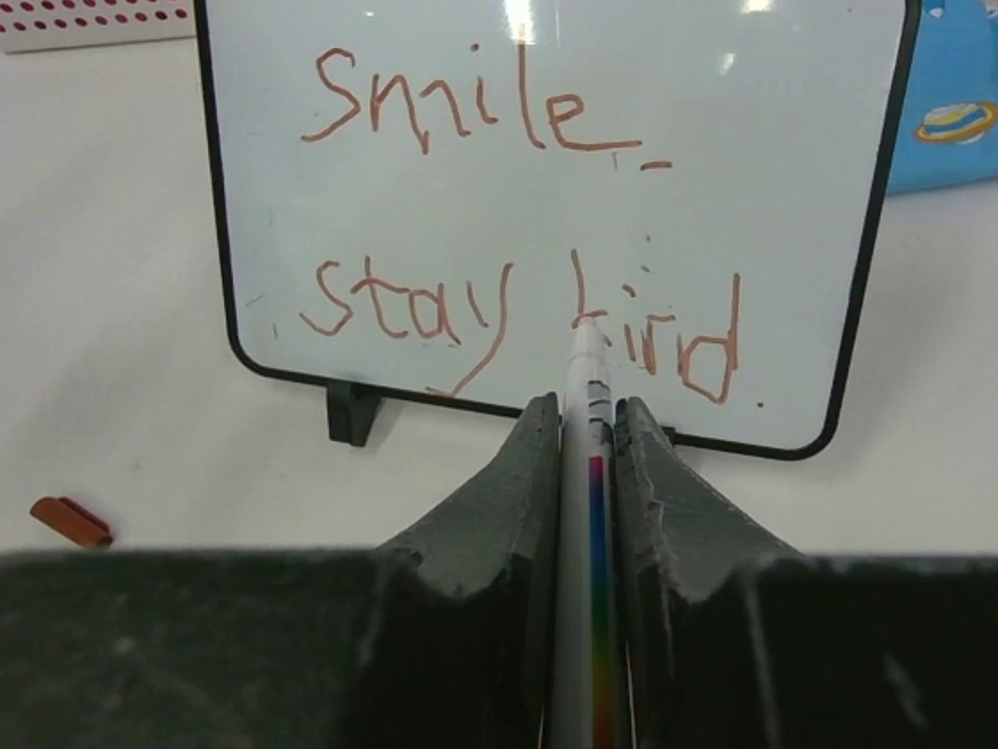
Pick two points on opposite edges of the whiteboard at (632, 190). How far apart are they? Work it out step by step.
Actual size ≈ 29.2 cm
Endpoints: (212, 161), (877, 208)
Size in the image = √((877 - 212)² + (208 - 161)²) = 667 px
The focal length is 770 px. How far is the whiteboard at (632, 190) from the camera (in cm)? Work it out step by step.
Distance = focal length · actual size / size in the image = 770 · 29.2 / 667 = 33.7 cm
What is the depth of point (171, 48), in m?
0.579
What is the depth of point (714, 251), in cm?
32.2
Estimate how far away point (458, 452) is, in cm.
38.3
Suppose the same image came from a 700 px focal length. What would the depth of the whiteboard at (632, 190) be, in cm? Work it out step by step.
Distance = focal length · actual size / size in the image = 700 · 29.2 / 667 = 30.6 cm
